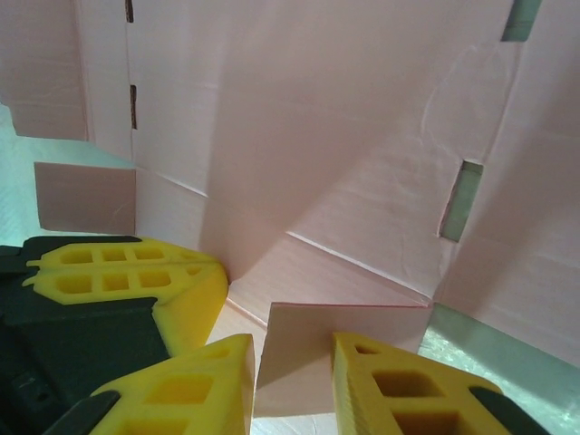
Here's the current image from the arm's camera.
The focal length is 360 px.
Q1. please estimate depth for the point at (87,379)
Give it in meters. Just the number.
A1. 0.108

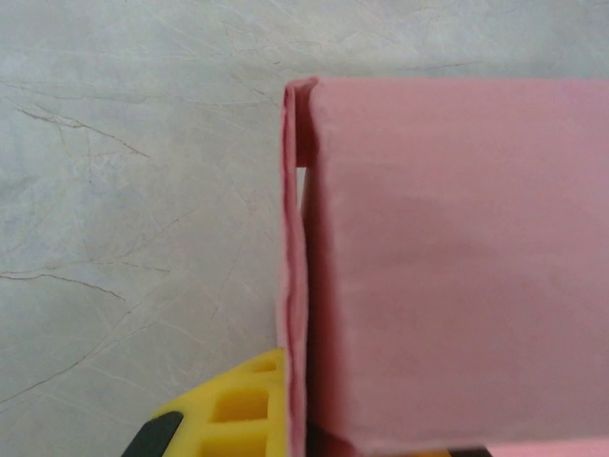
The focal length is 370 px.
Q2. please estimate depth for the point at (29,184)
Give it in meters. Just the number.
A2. 0.135

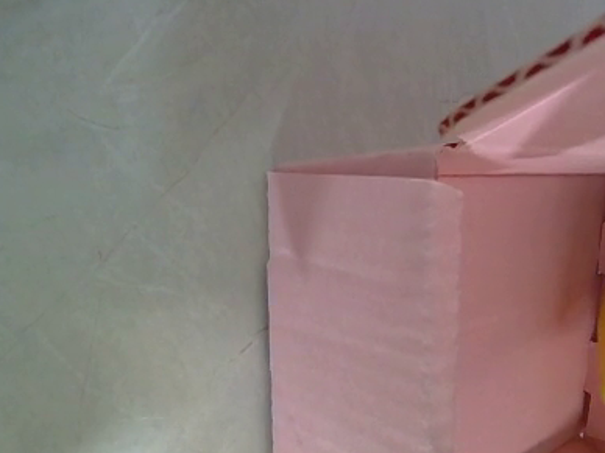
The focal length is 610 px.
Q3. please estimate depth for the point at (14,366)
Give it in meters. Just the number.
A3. 0.091

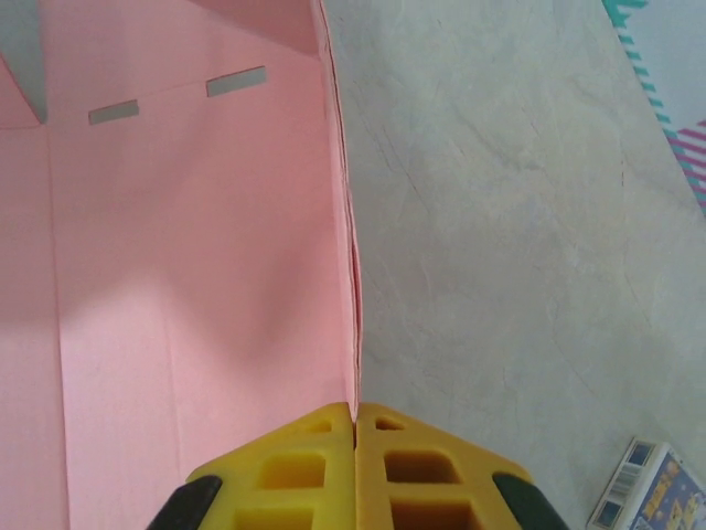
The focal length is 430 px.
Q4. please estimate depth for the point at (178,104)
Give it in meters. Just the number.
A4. 0.170

